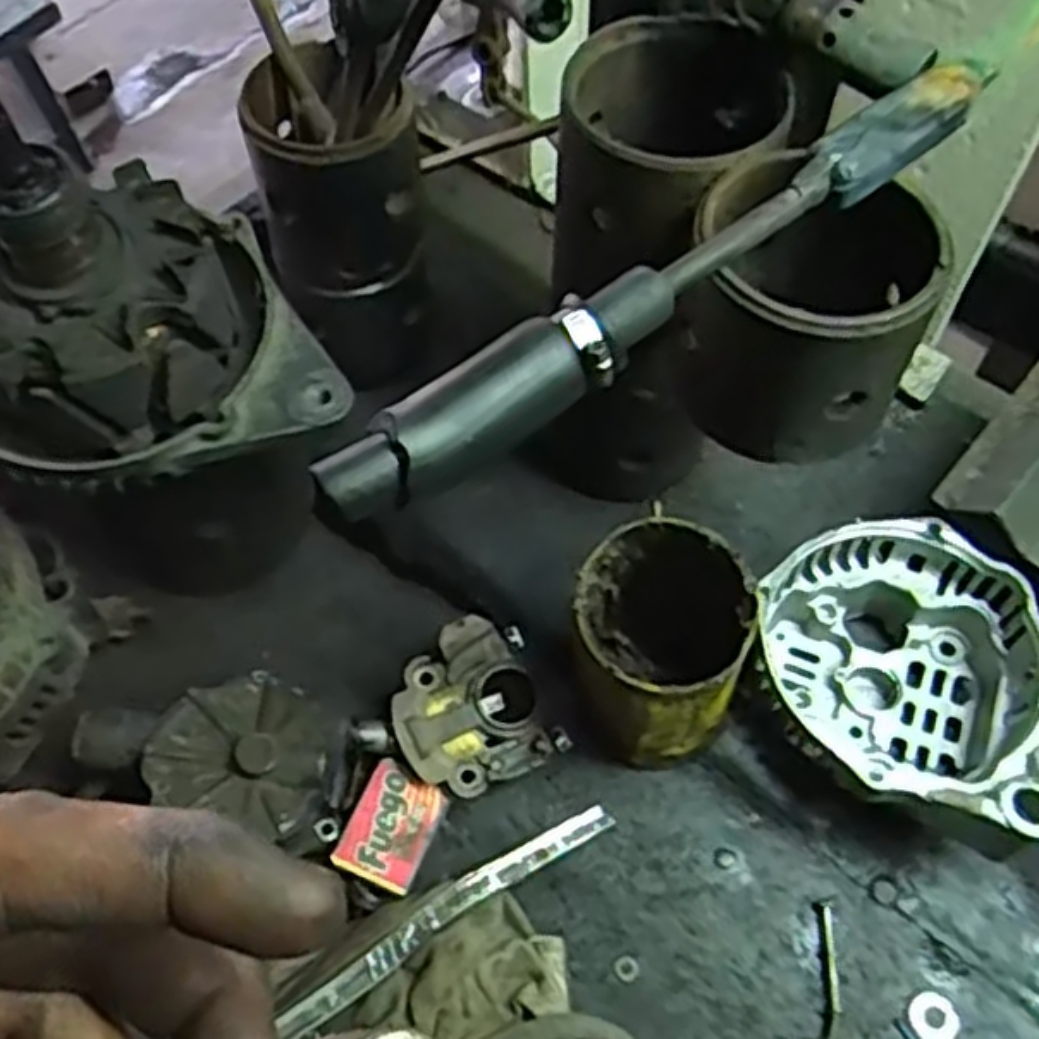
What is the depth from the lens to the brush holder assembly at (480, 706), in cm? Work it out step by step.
Opposite edges: (448, 623), (523, 776)
Real span across the line of sight ≈ 8.0 cm
Apparent span = √((523 − 448)² + (776 − 623)²) = 170 px
Focal length ≈ 1070 px
Distance from the camera = focal length × real span ÷ apparent span = 1070 × 8.0 ÷ 170 = 50.4 cm
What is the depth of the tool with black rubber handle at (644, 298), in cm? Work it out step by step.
Opposite edges: (329, 503), (989, 81)
Real span across the line of sight ≈ 25.6 cm
Apparent span = √((989 − 329)² + (503 − 81)²) = 783 px
Distance from the camera = focal length × real span ÷ apparent span = 1070 × 25.6 ÷ 783 = 35.0 cm
